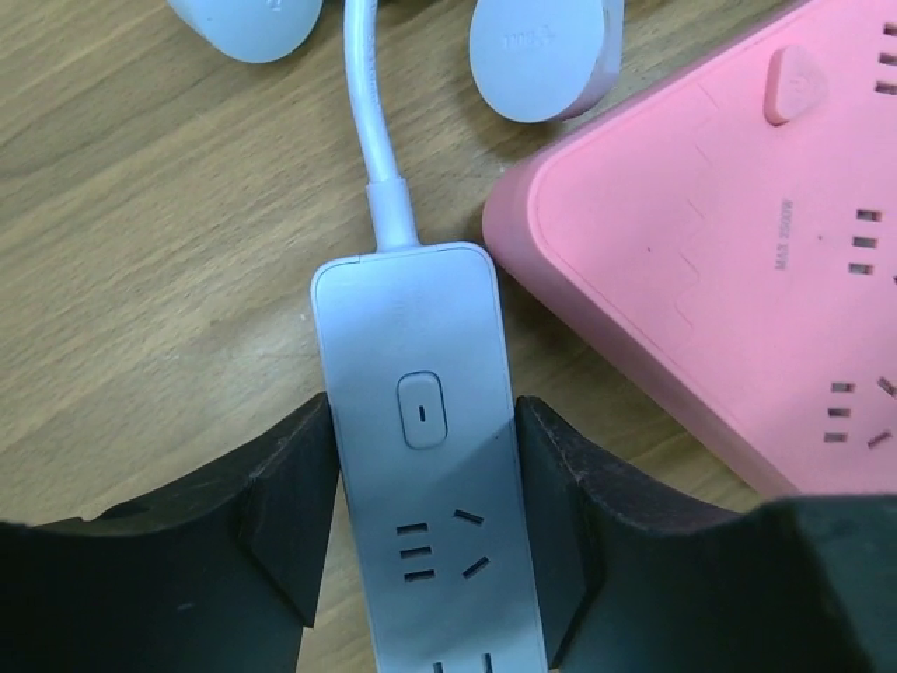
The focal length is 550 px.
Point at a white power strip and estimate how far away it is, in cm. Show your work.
Location: (409, 318)
Opposite edges: (344, 479), (516, 454)
Size in the image = sqrt((516 - 344)^2 + (479 - 454)^2) = 174 px
Real size ≈ 4.2 cm
Depth = focal length * real size / size in the image = 550 * 4.2 / 174 = 13.3 cm
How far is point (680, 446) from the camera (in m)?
0.169
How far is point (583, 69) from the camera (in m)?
0.121
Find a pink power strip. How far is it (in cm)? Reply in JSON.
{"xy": [708, 230], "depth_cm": 11.9}
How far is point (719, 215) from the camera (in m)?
0.119
